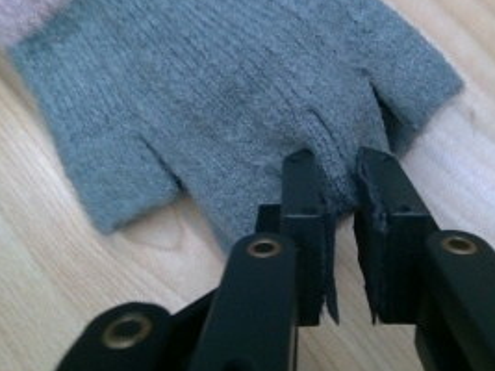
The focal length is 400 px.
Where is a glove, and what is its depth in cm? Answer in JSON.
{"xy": [210, 54], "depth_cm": 10.2}
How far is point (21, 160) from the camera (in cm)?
13.7
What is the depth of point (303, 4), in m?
0.110
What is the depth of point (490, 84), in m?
0.145
